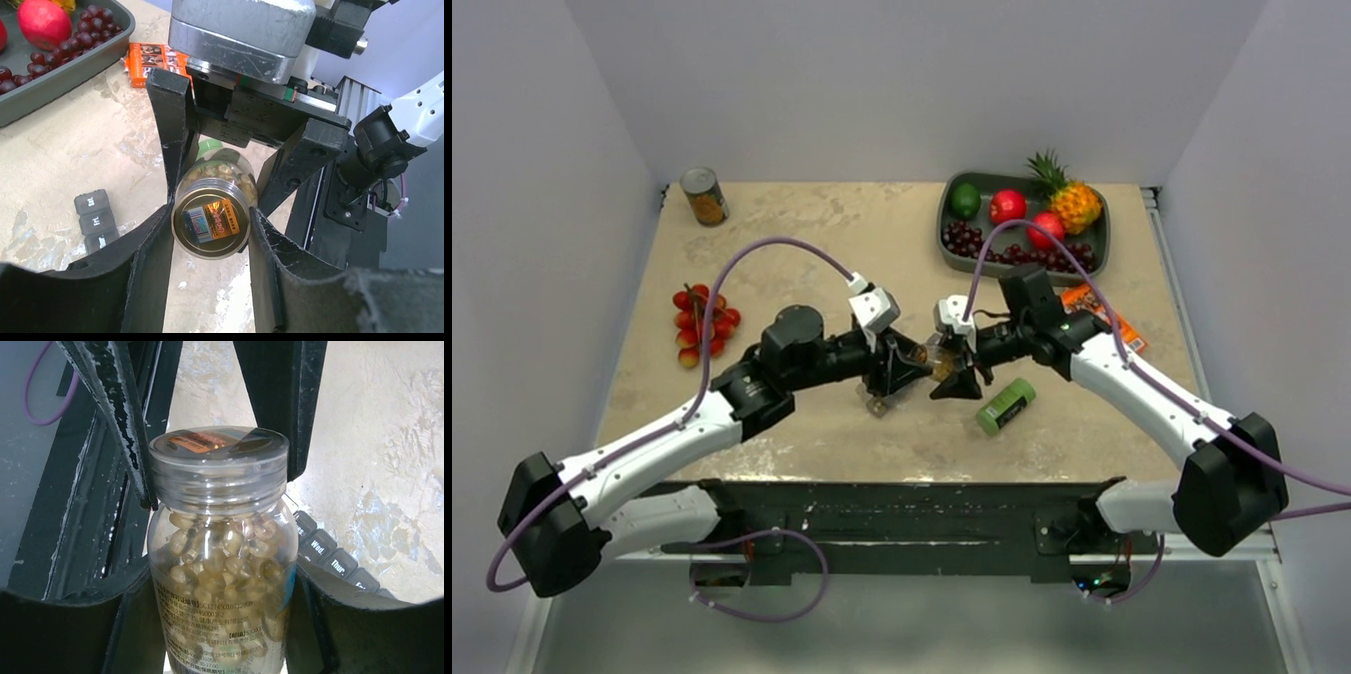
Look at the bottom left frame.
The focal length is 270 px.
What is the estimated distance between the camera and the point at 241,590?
7.8 cm

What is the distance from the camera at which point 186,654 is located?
0.09 metres

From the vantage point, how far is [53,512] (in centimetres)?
33.6

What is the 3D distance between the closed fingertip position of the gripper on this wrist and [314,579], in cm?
6.7

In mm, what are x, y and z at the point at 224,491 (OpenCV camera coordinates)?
(-1, -5, 70)

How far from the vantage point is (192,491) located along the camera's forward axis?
71 mm

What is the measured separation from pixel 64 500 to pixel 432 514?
44.4 centimetres

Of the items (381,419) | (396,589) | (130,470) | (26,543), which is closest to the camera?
(130,470)

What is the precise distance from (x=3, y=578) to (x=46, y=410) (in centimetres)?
23.1

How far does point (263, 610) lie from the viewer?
0.276 ft

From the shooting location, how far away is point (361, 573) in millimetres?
279

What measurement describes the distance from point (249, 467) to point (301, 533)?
0.24 m

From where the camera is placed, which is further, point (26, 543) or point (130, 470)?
point (26, 543)

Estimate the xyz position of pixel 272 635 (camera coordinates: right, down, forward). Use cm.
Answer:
(1.5, 4.2, 9.2)

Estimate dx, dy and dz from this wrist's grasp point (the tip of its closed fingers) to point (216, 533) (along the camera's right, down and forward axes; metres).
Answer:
(-0.002, -0.012, -0.074)

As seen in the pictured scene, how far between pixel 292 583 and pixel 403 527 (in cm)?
27.8

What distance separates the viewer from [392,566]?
0.30 meters

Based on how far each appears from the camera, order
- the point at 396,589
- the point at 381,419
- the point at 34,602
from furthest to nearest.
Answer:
the point at 381,419
the point at 396,589
the point at 34,602

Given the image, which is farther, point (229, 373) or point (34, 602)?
point (229, 373)

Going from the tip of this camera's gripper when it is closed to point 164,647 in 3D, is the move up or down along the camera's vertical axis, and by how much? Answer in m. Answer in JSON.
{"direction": "down", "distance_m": 0.041}

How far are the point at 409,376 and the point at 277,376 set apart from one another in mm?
397

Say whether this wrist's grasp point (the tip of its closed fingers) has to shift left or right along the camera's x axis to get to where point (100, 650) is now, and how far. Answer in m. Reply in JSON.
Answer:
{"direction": "left", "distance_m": 0.028}

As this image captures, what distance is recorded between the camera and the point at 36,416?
380mm

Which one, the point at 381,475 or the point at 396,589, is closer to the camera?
the point at 396,589

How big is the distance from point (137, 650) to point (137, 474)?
5.2 cm

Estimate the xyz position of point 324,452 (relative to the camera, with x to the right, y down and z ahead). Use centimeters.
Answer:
(12.2, -7.5, 34.4)

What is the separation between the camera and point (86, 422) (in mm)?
371
